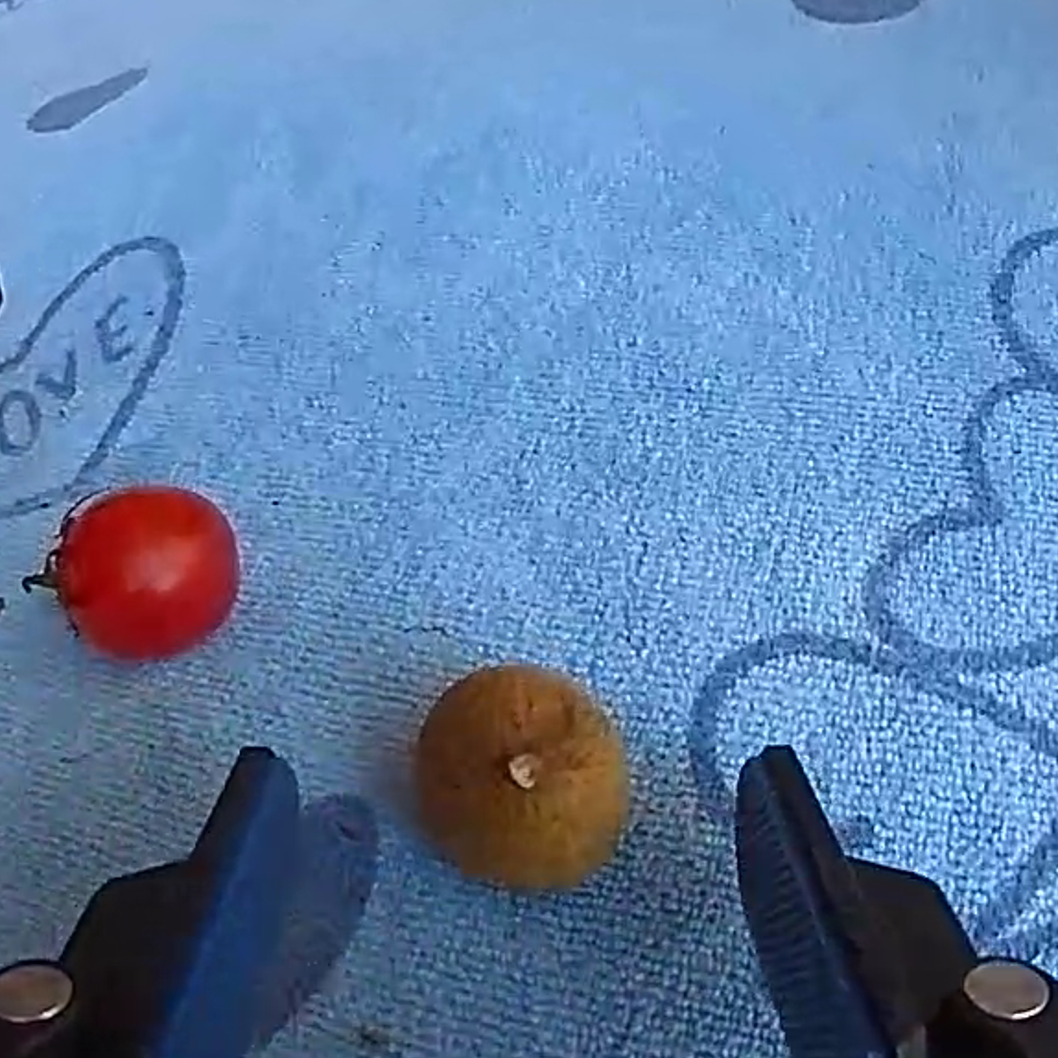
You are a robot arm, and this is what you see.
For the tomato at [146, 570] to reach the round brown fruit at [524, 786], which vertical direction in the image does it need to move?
Down
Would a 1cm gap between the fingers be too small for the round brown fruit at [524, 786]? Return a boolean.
True
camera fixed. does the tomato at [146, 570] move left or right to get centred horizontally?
Right
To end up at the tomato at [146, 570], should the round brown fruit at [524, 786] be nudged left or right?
Left
